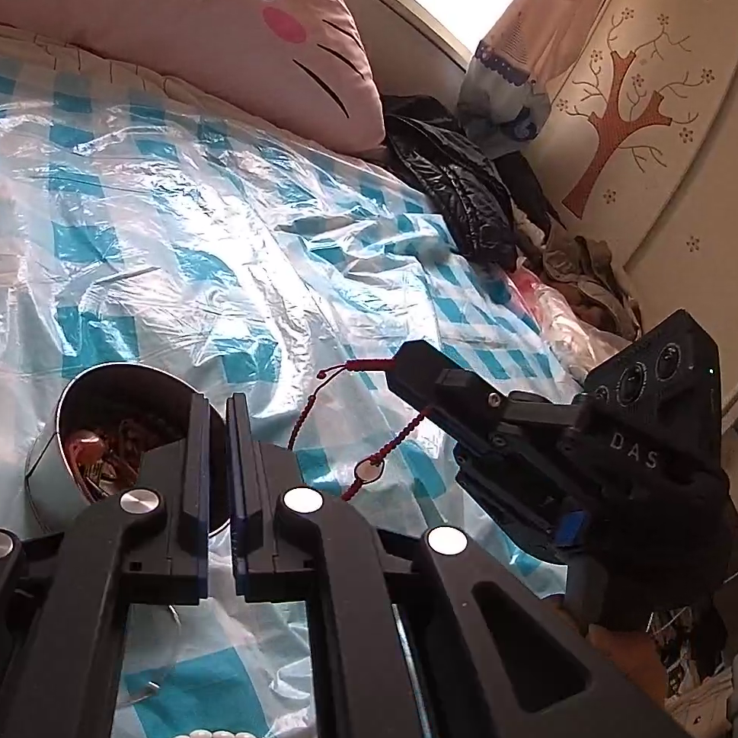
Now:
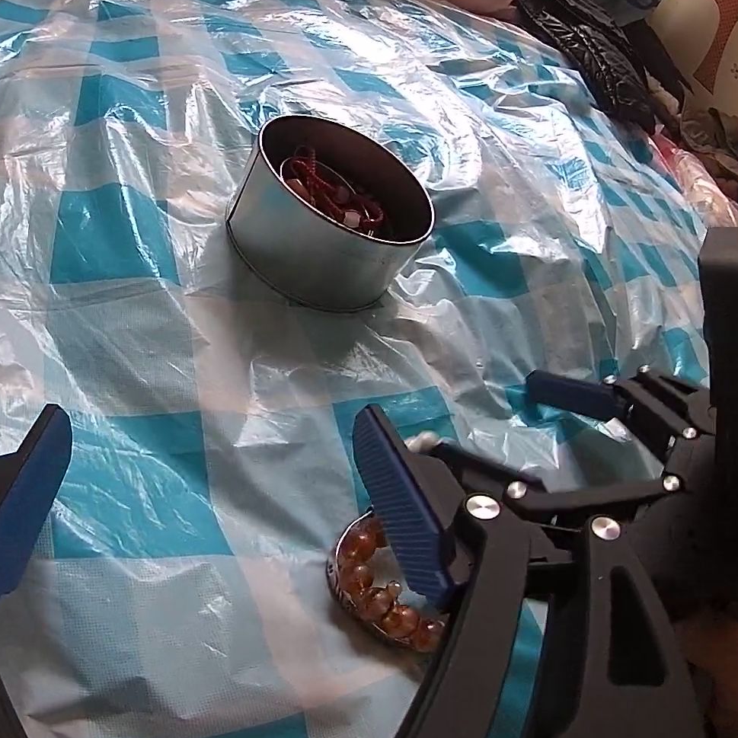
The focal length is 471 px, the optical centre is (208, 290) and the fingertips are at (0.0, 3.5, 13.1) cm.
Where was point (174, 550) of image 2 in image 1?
out of view
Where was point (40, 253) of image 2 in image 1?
out of view
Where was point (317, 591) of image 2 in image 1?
out of view
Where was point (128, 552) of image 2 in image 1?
out of view
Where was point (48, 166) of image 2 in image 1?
out of view
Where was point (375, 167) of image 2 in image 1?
[186, 413]
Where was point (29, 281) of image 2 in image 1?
out of view
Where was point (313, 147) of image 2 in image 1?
[122, 394]
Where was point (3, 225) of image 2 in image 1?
out of view
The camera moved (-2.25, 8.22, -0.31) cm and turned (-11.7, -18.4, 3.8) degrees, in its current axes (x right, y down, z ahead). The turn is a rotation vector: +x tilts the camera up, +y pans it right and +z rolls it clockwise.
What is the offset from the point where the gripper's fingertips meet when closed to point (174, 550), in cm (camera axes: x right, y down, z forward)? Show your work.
Match in image 1: out of view, so can't triangulate
Depth by eye ≈ 12.1 cm
Right of the camera ≈ -1.0 cm
Down from the camera ≈ 7.5 cm
Offset = (right, down, depth) − fingertips = (-1.0, 7.5, 12.1) − (0.0, 3.5, 13.1) = (-1.0, 4.0, -1.0) cm
Would closing now pinch that exact spot? no
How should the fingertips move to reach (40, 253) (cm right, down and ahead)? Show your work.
Match in image 1: out of view, so can't triangulate
Depth by eye ≈ 18.9 cm
Right of the camera ≈ -7.1 cm
Down from the camera ≈ -1.5 cm
Offset = (right, down, depth) − fingertips = (-7.1, -1.5, 18.9) − (0.0, 3.5, 13.1) = (-7.1, -5.0, 5.8) cm
Would closing now pinch that exact spot? no
